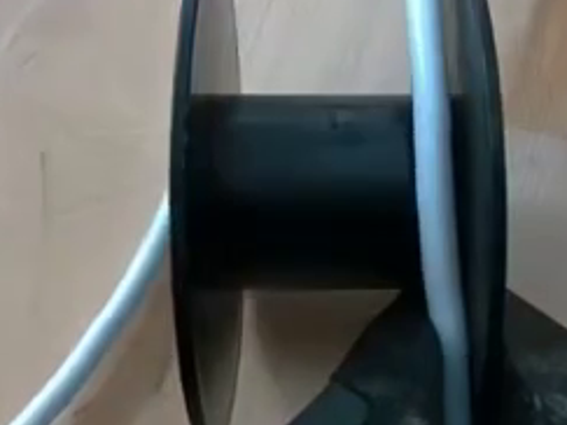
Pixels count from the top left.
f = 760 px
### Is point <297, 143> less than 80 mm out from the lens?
Nope

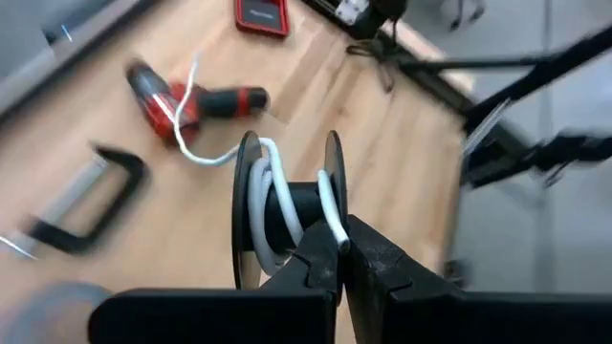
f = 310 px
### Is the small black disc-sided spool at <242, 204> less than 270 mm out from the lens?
Yep

